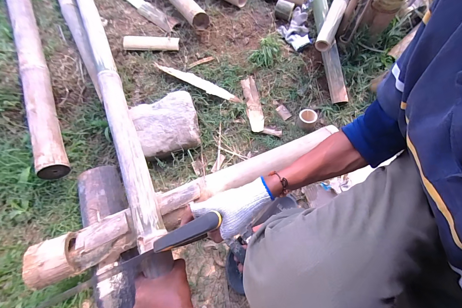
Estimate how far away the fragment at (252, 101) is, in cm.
80.4
